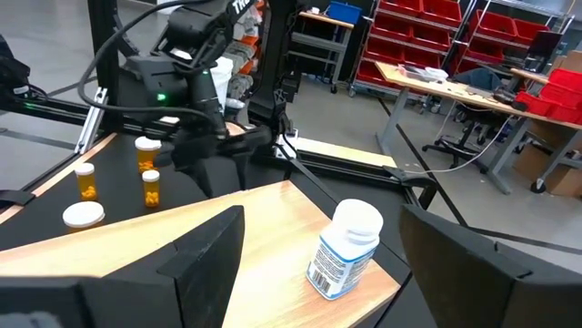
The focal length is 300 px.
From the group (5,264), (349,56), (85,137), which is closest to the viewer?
(5,264)

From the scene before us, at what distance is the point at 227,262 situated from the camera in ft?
0.29

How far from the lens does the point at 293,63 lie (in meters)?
4.26

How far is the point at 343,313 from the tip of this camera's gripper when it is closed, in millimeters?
184

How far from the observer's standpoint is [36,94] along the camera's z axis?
71.2 centimetres

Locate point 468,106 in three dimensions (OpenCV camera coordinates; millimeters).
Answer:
(1705, -565, 2813)

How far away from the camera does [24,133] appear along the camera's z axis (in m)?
2.06

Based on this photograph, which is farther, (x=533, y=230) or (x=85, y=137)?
(x=533, y=230)

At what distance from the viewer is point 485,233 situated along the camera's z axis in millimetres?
2118

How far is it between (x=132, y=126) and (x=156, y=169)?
0.597ft

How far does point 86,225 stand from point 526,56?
196.26 inches

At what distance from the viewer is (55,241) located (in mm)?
254

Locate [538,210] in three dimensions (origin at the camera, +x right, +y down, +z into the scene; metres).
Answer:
(2.181, 0.407, 2.568)

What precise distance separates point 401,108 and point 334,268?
292.6 cm

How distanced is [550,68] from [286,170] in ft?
14.23

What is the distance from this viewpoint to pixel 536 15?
13.352 feet

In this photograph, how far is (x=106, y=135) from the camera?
2.221 ft

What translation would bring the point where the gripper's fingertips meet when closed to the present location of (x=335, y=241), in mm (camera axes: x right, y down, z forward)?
(25, 44, 131)

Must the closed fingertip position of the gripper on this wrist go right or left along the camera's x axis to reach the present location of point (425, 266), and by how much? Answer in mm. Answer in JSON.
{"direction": "right", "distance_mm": 29}

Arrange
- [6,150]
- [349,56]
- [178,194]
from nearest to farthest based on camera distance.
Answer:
[178,194] < [6,150] < [349,56]

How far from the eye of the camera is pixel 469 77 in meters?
2.90

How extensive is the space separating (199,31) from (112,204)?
0.33 metres

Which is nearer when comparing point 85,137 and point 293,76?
point 85,137

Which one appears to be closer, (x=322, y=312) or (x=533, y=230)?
(x=322, y=312)

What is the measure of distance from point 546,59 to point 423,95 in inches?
58.71

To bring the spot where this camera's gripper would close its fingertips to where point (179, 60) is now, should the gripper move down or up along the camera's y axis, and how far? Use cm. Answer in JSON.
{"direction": "up", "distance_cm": 15.4}

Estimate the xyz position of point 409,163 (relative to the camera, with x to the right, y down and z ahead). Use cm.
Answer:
(115.0, -1.3, 286.9)
